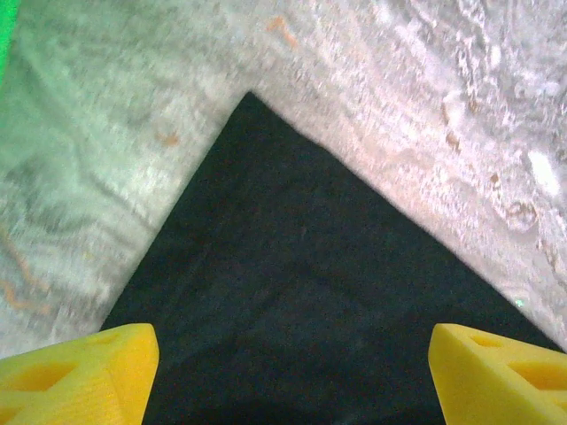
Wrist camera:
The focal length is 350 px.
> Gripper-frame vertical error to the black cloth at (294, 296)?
3.4 centimeters down.
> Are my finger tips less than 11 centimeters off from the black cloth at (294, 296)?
Yes.
